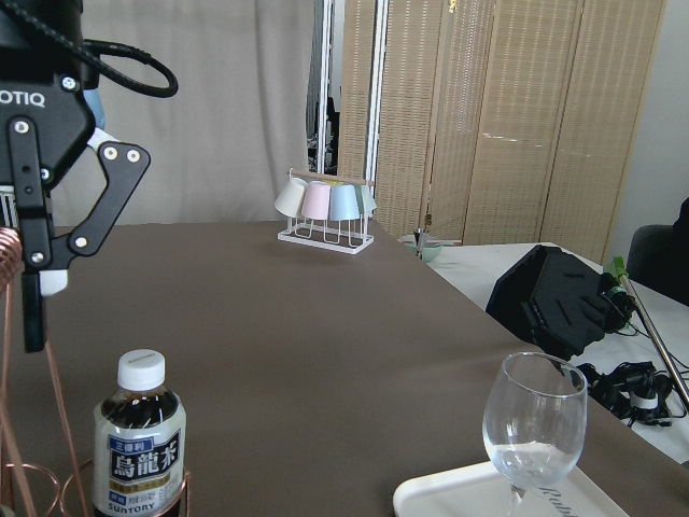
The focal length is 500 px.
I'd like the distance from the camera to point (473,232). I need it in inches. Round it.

approximately 94in

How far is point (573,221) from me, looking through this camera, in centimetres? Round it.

approximately 245cm

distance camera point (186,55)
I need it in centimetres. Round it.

approximately 181cm

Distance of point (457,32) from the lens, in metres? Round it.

approximately 1.88m

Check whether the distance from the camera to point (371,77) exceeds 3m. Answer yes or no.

no

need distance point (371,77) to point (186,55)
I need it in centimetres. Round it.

approximately 80cm

